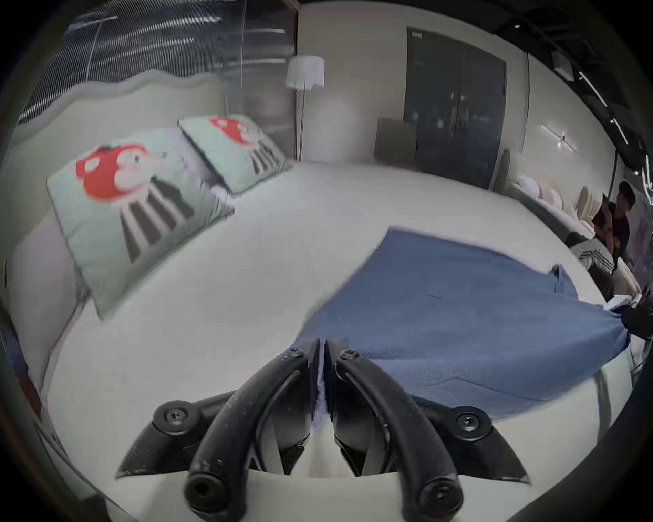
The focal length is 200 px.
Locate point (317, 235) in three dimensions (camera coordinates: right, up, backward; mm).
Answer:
(-19, 53, -396)

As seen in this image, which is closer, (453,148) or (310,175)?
(310,175)

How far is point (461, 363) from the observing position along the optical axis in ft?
0.550

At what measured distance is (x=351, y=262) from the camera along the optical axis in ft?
1.076

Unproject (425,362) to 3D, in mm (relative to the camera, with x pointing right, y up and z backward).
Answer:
(106, -110, -175)

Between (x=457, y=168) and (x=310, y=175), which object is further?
(x=457, y=168)

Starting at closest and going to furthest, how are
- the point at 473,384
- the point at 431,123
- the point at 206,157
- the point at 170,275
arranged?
the point at 473,384 < the point at 170,275 < the point at 206,157 < the point at 431,123

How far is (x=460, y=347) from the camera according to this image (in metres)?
0.185

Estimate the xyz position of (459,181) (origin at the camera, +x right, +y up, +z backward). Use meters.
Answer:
(1.877, 1.125, -2.200)

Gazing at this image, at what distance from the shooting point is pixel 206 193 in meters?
0.413

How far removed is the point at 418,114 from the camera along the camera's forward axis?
180.4 cm

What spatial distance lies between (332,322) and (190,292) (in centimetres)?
22.9

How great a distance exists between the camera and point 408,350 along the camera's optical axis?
7.49 inches

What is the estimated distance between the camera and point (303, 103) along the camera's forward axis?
194.6cm

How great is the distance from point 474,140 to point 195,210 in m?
3.068

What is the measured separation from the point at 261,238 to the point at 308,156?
2.412 meters

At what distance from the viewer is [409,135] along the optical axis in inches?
57.19

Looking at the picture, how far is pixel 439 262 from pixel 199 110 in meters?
1.292

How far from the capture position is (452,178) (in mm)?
2209

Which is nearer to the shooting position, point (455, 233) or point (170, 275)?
point (170, 275)

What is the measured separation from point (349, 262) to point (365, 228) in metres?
0.126

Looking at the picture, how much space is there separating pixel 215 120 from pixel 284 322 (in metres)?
0.800

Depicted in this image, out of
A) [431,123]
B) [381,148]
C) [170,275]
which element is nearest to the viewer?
[170,275]
